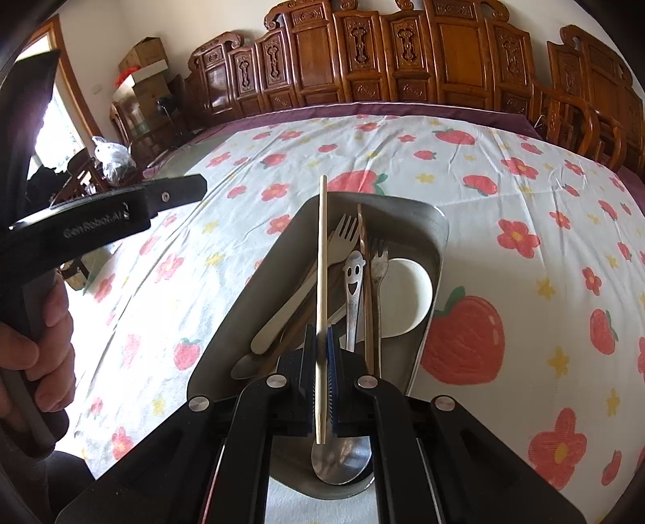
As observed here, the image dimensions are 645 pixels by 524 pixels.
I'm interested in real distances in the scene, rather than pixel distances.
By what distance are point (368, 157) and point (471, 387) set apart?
13.17 inches

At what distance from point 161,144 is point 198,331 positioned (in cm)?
167.8

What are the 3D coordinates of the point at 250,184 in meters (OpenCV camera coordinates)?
(-0.115, -0.144, 0.378)

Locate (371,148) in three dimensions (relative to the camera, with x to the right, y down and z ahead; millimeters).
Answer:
(82, -202, 368)

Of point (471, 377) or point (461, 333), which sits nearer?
point (471, 377)

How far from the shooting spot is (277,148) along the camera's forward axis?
0.45 metres

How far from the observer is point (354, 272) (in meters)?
0.18

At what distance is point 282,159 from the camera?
41.0 cm

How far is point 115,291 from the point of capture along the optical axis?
299 millimetres

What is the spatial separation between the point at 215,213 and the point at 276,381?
33.3cm

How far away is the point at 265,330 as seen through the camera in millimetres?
183

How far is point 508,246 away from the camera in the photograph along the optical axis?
0.649 ft

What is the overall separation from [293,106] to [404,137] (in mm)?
1025

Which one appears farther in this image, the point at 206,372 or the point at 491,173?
the point at 491,173

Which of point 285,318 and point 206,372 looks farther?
point 285,318

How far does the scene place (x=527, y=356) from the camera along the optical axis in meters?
0.13

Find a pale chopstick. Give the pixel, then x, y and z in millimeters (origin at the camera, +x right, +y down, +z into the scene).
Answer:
(323, 258), at (1, -8, 148)

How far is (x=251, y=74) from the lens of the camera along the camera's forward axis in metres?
1.05
